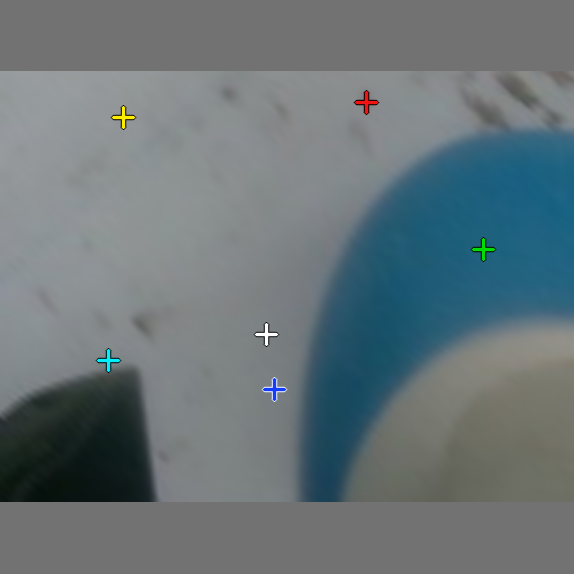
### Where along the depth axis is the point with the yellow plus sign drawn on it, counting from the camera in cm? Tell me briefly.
I'd say 26.2 cm.

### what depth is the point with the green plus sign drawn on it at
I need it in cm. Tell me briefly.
It's roughly 7.7 cm from the lens.

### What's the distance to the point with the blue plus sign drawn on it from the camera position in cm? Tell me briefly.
I'd say 25.5 cm.

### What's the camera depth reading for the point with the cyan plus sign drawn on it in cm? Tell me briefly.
It's 26.7 cm away.

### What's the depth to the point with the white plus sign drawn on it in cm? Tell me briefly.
Its depth is about 25.4 cm.

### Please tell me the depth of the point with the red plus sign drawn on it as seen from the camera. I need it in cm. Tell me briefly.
24.3 cm from the camera.

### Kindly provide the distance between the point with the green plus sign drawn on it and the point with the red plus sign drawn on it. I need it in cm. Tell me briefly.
Just about 17.4 cm.

